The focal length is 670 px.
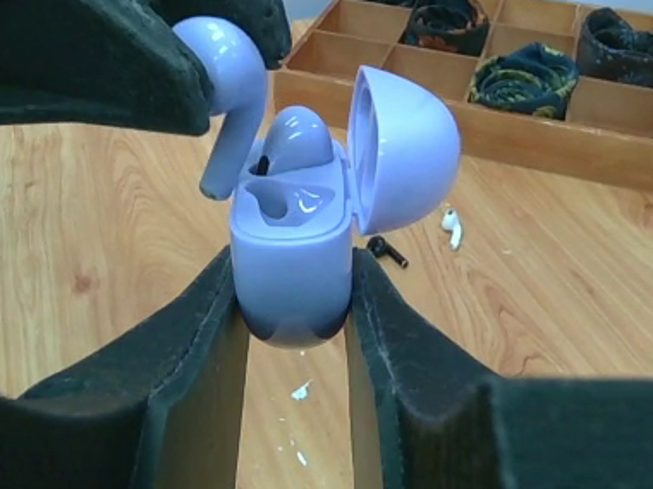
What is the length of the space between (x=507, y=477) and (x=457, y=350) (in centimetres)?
5.8

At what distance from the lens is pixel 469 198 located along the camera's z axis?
539 millimetres

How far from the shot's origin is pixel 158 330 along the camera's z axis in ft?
0.322

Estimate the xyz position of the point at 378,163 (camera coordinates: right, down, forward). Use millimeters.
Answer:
(8, -12, 99)

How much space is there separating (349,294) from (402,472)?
0.062 metres

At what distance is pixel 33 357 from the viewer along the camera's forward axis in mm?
419

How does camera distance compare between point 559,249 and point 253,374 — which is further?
point 559,249

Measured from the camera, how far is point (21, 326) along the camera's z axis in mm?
437

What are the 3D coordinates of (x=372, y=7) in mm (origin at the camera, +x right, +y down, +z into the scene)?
(48, -252, 688)

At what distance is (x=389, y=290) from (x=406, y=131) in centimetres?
3.0

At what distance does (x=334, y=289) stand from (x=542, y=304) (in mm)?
380

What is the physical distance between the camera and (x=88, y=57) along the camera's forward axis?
98mm

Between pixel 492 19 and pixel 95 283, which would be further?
pixel 492 19

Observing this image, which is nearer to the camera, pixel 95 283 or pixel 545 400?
pixel 545 400

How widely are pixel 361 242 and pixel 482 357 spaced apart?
0.405ft

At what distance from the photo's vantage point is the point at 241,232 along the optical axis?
0.346ft

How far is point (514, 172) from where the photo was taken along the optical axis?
565 millimetres

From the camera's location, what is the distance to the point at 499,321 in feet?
1.468

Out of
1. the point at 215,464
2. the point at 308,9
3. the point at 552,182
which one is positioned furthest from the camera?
the point at 308,9

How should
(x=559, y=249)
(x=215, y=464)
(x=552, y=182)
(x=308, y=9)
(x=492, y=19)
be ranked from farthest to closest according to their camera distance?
1. (x=308, y=9)
2. (x=492, y=19)
3. (x=552, y=182)
4. (x=559, y=249)
5. (x=215, y=464)

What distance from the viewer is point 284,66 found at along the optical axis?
0.596 meters

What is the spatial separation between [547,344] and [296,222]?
0.366 m

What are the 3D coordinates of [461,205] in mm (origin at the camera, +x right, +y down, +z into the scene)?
(108, -32, 533)
